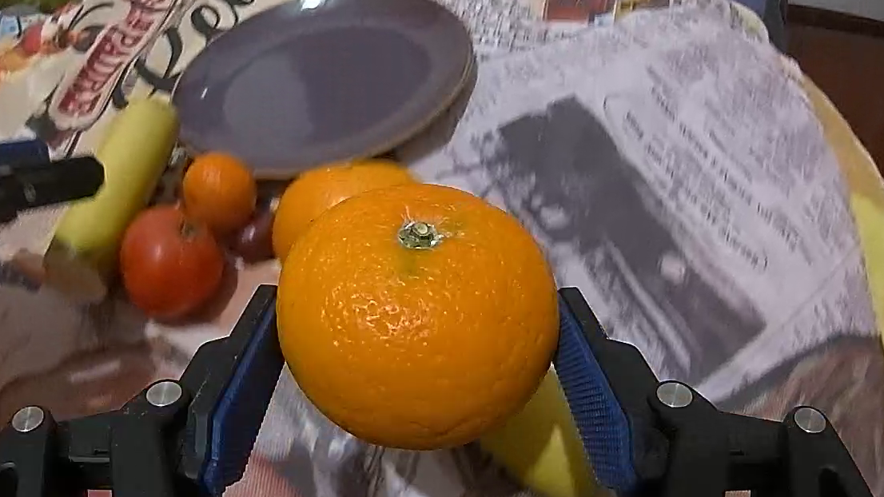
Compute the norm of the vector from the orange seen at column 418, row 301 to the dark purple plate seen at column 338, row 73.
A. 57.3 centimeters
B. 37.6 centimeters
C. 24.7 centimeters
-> C
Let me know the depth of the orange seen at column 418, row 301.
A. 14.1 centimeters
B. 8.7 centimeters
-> B
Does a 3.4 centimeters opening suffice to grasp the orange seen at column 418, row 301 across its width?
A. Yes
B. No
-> B
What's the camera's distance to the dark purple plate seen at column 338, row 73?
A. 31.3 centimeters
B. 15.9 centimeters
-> A
